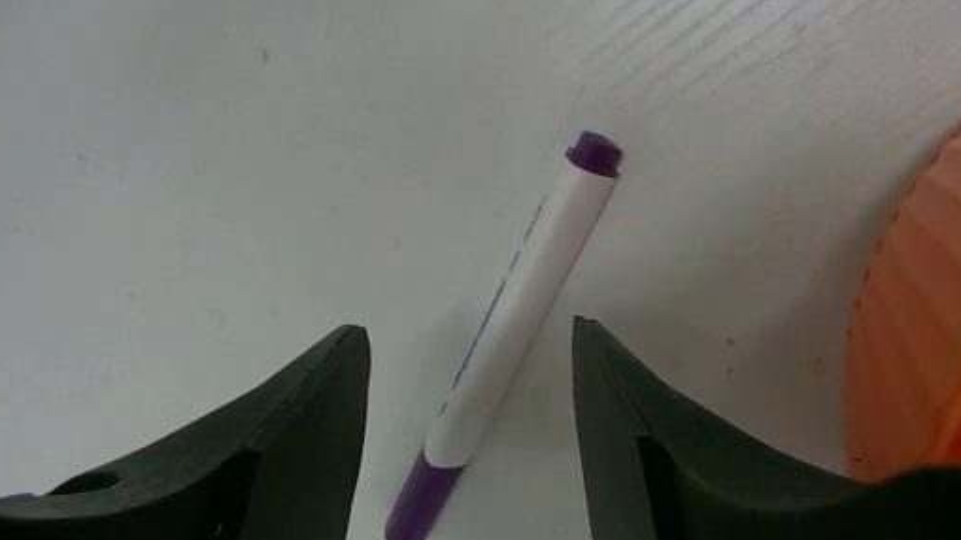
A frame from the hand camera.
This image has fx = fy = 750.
- how far is the purple cap located at [427, 486] off the gripper centerline, left or right?
- 1.3 centimetres to the left
- Tell me the along-axis distance from the gripper's tips to the lilac pen located at [561, 225].
- 3.6 centimetres
- State the lateral offset of the lilac pen located at [561, 225] with respect to the gripper tips.
- 2.1 centimetres to the right
